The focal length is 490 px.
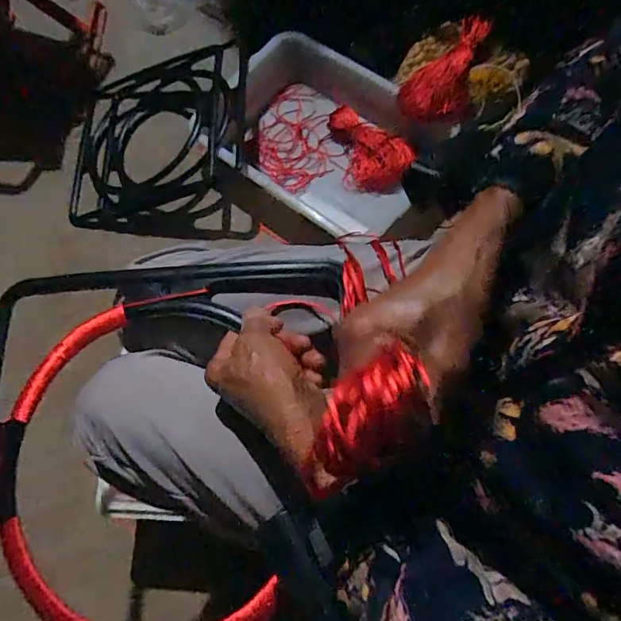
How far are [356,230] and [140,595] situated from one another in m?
0.638

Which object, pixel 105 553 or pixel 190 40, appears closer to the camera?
pixel 105 553

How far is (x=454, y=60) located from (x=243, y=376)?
28.26 inches

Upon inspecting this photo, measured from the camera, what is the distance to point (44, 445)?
0.744 meters

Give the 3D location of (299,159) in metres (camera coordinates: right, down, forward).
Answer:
(-0.021, -0.294, 0.942)

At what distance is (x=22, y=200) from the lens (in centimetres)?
101.1

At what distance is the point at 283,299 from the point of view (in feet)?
1.349

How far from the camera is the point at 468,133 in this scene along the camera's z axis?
843mm

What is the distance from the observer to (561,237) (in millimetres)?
267

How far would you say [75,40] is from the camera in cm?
114.9

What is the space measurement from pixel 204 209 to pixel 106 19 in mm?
587

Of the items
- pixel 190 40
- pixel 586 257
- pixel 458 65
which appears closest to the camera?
pixel 586 257

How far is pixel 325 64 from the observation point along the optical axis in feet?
3.230

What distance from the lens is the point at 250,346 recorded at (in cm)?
33.2

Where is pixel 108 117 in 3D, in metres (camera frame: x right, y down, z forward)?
(-0.414, -0.394, 0.994)

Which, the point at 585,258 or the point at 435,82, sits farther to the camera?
the point at 435,82

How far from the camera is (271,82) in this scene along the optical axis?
3.190ft

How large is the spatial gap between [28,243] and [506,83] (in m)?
0.986

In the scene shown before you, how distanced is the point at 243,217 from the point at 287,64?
32.6 cm

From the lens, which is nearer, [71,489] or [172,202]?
[71,489]

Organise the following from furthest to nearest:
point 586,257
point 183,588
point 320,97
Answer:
1. point 320,97
2. point 183,588
3. point 586,257

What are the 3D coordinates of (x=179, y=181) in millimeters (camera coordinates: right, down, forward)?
(-242, -237, 893)

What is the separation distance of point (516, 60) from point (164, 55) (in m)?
0.816
